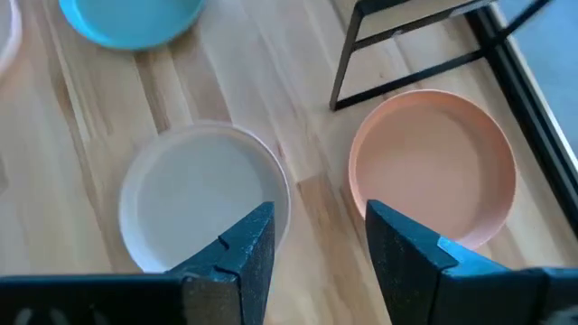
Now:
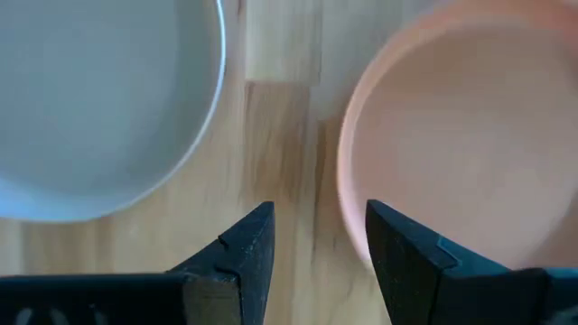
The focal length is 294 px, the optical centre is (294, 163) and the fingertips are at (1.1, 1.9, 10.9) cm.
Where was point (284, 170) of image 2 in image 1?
[331, 218]
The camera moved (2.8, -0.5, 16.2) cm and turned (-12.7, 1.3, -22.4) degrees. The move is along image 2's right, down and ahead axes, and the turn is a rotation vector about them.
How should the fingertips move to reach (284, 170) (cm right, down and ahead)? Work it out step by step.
Same point in image 1: (331, 218)
Lens distortion: small
With the camera's turn undone = (331, 218) rotated by (12.7, -1.3, 22.4) degrees = (313, 162)
Disparity in x = 313 - 284 = 29 px
Pixels from centre = 313 - 294 = 19 px
Depth = (focal length * move right - pixels from centre * move ahead) / disparity = (294 * 2.8 - 19 * 16.2) / 29 = (823.2 - 307.8) / 29 = 515.4 / 29 = 17.8 cm
Right of the camera = (x - centre x) * depth / focal length = (284 - 294) * 17.8 / 294 = -0.6 cm
Down from the camera = (y - centre y) * depth / focal length = (170 - 163) * 17.8 / 294 = 0.4 cm
From the fingertips = (right, down, depth) - fingertips = (-0.6, 0.4, 17.8) - (1.1, 1.9, 10.9) = (-1.7, -1.5, 6.9) cm
If I closed now, would that point be between the fingertips? no
